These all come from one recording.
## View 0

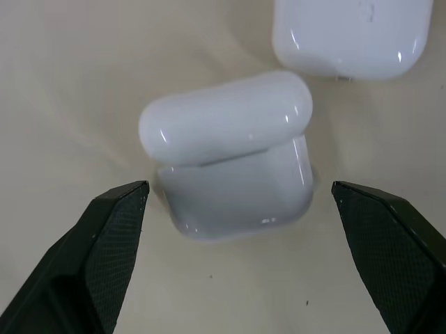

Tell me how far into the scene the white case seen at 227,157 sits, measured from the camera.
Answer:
Roughly 85 mm
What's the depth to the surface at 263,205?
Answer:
Roughly 90 mm
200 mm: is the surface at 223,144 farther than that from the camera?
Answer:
No
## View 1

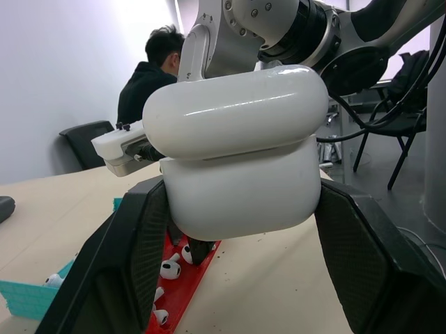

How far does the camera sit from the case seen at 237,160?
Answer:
Roughly 83 mm
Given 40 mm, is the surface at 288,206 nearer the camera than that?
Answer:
No
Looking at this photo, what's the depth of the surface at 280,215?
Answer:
Roughly 84 mm
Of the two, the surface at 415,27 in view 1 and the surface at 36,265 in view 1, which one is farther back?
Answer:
The surface at 36,265 in view 1
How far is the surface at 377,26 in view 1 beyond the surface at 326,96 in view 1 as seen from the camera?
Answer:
Roughly 164 mm
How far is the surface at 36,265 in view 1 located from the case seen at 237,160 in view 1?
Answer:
Roughly 366 mm
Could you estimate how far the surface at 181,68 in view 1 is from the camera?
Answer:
Roughly 219 mm
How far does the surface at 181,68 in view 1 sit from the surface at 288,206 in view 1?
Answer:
Roughly 172 mm
